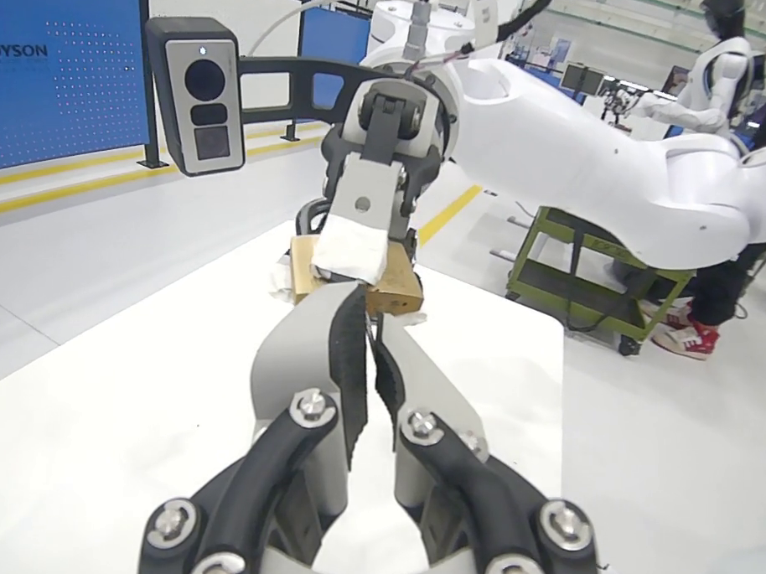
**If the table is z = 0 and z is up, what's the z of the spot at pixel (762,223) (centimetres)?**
~31.0 cm

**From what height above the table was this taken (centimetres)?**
~36.5 cm

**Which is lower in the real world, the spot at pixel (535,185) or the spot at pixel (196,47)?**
the spot at pixel (535,185)

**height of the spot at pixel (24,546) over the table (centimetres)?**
~0.0 cm

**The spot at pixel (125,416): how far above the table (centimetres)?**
~0.0 cm

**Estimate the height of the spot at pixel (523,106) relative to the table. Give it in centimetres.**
~34.5 cm

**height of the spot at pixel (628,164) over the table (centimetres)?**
~32.2 cm

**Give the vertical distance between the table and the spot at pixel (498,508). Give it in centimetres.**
~30.3 cm

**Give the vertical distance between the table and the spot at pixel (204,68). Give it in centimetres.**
~33.7 cm

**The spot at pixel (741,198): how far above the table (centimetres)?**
~32.3 cm

